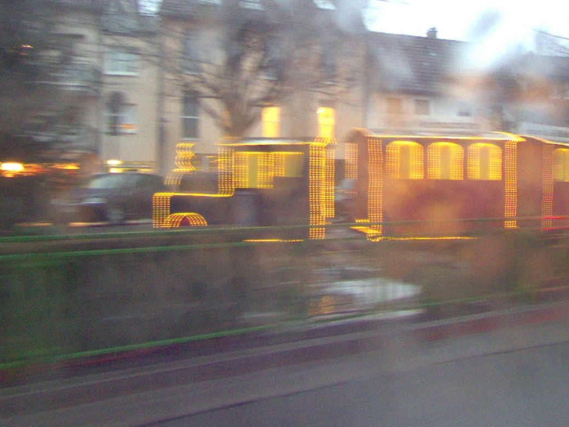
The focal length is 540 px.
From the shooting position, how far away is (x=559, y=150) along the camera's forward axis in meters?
11.5

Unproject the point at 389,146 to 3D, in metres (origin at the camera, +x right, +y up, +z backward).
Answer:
(1.99, 1.24, -10.11)

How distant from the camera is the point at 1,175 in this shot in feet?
35.1

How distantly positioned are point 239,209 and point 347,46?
347 cm

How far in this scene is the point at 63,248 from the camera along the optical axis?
3.97m

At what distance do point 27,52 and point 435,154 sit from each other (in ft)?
28.4

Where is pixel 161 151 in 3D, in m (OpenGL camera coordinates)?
(-5.70, 2.79, -25.39)

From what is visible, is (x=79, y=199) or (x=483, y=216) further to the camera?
(x=79, y=199)

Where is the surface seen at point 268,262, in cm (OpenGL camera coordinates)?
(-25, -74, -874)

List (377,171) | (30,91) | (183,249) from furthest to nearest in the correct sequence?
(30,91)
(377,171)
(183,249)

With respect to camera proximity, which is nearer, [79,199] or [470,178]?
[470,178]

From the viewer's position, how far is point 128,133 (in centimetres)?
2665

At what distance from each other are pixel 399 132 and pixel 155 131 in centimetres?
1736

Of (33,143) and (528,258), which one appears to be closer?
(528,258)

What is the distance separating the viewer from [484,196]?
34.4ft

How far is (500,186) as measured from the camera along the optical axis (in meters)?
10.5

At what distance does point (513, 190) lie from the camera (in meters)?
11.8

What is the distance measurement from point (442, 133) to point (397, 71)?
63.7ft

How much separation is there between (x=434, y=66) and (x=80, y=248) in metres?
28.9

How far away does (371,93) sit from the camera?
2804cm

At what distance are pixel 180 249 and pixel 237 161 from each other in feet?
19.1

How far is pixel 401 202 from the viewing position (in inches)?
403

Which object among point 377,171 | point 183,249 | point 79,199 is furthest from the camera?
point 79,199
